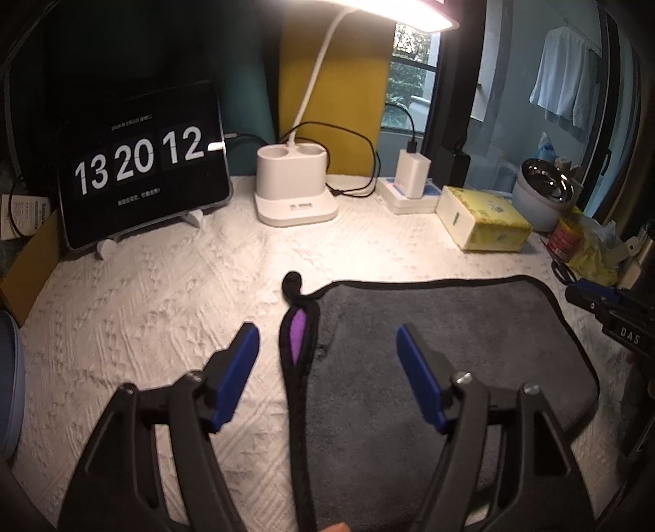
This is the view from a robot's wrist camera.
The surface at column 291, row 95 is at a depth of 270 millimeters.
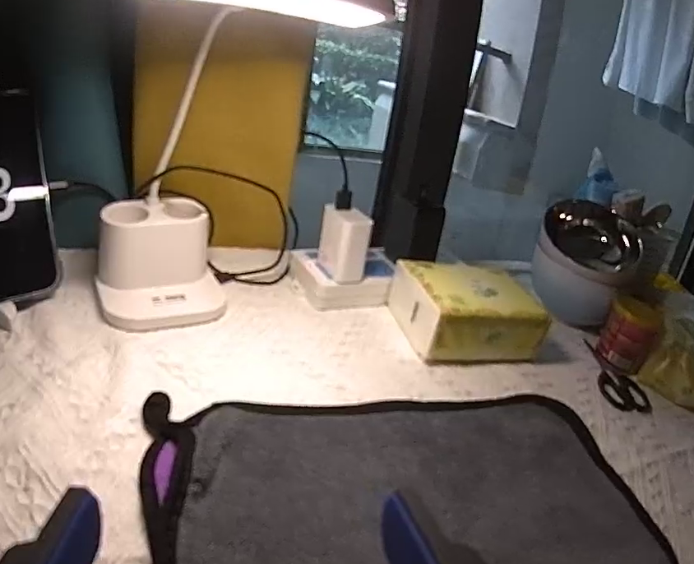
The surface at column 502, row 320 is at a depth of 403 millimeters.
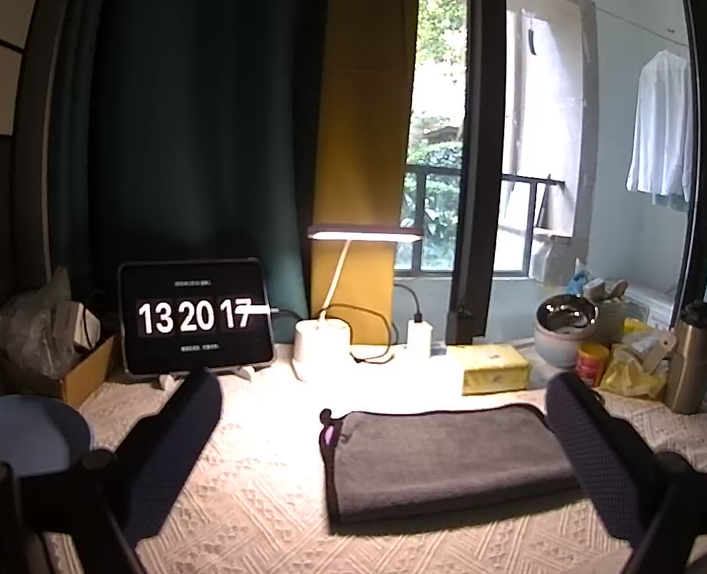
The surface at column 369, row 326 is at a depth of 721 millimeters.
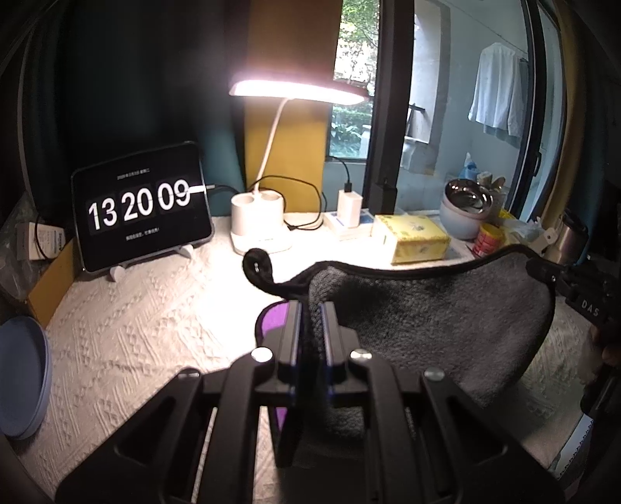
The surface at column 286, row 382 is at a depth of 71 millimeters.
